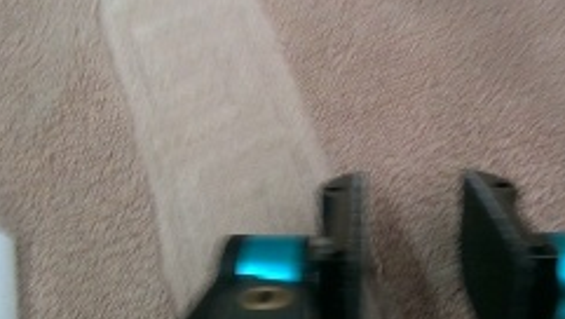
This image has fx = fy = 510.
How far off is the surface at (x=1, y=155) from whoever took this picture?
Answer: 191 millimeters
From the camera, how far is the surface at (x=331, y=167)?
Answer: 161 millimeters
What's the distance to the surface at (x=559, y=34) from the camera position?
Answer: 154 millimeters
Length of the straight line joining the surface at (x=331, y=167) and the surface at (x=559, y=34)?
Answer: 84 millimeters
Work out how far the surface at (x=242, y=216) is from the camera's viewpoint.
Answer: 160 millimeters
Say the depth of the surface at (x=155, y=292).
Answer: 150 millimeters
